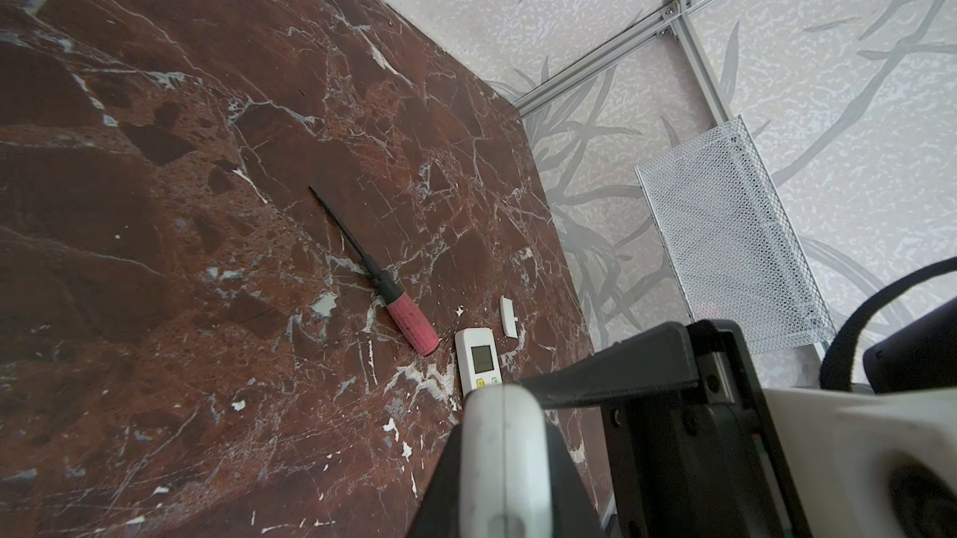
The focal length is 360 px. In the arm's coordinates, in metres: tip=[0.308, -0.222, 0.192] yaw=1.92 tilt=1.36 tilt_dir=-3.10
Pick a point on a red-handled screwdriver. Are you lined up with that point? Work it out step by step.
Red-handled screwdriver: pixel (403, 309)
Spot straight below the gripper: (186, 514)
Offset right in the picture ≈ 0.083 m
Offset up in the picture ≈ 0.140 m
Picture right, in the arm's axes = (cos(yaw), sin(yaw)) = (cos(1.92), sin(1.92)) = (-0.342, 0.940)
Picture up, in the arm's axes = (-sin(yaw), cos(yaw)) = (-0.940, -0.342)
Move = offset right × picture right + offset up × picture up = 0.083 × (-0.342, 0.940) + 0.140 × (-0.940, -0.342) = (-0.160, 0.030) m
Target = tip + move = (0.308, -0.222) + (-0.160, 0.030) = (0.148, -0.192) m
Length of the move = √((-0.160)² + 0.030²) = 0.163 m
Lined up (within 0.02 m)? 0.163 ≥ 0.02, so no
